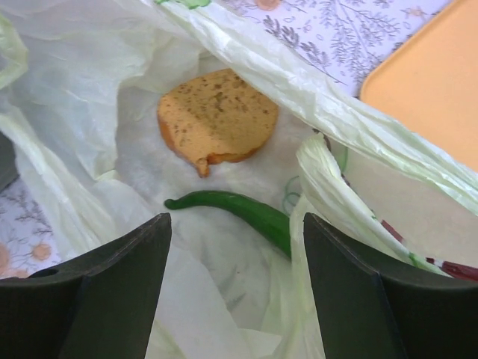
Operator: Is the yellow tray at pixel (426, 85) positioned to the left or right of the gripper in this frame?
Robot: right
Operator: How far sideways must you move the gripper to be aligned with the green pepper?
Robot: right: 1.0 inches
Operator: How far ahead of the fingertips, along the approach axis, is the green pepper?
Robot: 2.8 inches
Operator: Give the along-axis distance from the fingertip plane to the yellow tray.
Robot: 7.0 inches
